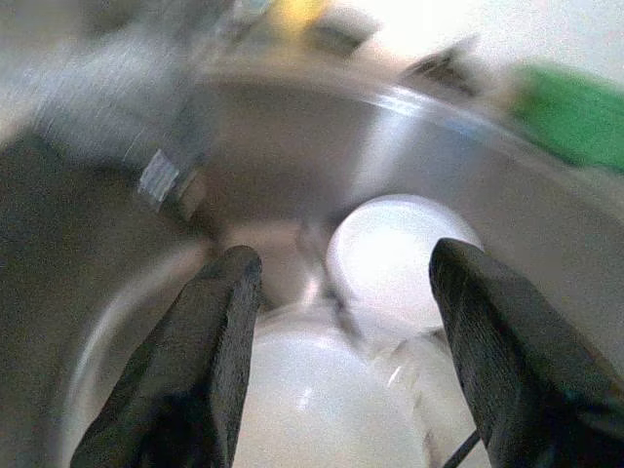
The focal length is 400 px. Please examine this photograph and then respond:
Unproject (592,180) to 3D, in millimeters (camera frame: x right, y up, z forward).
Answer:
(204, 36, 287)

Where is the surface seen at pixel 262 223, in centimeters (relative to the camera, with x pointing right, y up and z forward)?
(-4.6, 0.6, 36.7)

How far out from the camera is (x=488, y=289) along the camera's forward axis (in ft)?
0.24

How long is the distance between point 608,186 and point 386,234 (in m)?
0.17

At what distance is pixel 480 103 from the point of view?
35.0cm

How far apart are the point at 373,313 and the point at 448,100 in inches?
7.63

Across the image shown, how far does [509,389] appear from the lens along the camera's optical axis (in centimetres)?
6.3

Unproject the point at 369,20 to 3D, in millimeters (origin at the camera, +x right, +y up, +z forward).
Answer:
(56, 209, 392)

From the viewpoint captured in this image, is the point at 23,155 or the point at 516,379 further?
the point at 23,155

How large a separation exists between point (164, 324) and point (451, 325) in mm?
60

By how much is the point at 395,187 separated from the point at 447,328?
28.6cm

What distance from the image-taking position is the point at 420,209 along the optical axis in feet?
1.19

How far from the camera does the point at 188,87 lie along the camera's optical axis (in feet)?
0.87

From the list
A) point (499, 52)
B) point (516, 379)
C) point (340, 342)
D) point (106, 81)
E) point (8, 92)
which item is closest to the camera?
point (516, 379)

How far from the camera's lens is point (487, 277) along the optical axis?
0.251 feet

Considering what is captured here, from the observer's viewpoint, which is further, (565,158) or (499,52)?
(499,52)

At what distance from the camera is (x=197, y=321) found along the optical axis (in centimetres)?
6.6

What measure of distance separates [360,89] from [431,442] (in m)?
0.27

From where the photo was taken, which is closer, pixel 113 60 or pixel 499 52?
pixel 113 60

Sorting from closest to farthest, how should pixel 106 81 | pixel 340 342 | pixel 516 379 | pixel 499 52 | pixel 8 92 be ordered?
1. pixel 516 379
2. pixel 8 92
3. pixel 106 81
4. pixel 340 342
5. pixel 499 52

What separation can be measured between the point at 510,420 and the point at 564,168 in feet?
0.96

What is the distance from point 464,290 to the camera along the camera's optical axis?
0.264 feet

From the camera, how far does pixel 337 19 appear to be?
1.283 ft
